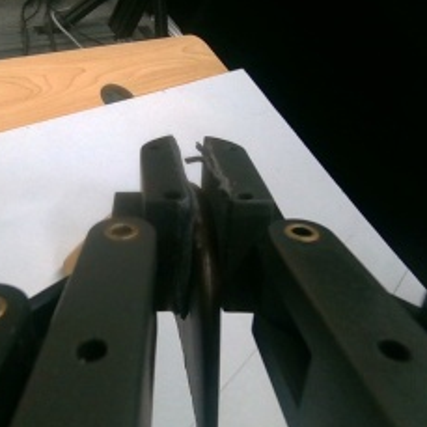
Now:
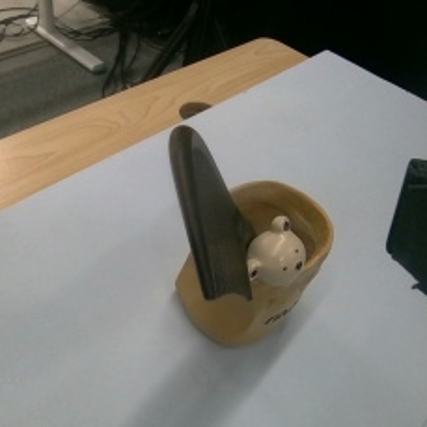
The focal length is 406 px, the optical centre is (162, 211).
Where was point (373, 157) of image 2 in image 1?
hidden
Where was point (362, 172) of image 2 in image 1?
hidden
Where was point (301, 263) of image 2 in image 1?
hidden
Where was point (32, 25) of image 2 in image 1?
out of view
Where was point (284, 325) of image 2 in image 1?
hidden
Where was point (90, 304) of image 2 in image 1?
out of view
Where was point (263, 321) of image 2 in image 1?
hidden
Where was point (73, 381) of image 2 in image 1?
out of view
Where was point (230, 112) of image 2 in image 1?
[145, 108]
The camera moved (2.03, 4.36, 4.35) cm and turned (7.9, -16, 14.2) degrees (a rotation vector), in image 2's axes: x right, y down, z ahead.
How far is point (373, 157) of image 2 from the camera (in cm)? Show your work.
Same point in image 1: hidden, so can't triangulate
Depth ≈ 42.0 cm
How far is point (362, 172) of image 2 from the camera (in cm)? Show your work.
Same point in image 1: hidden, so can't triangulate
Depth ≈ 40.2 cm
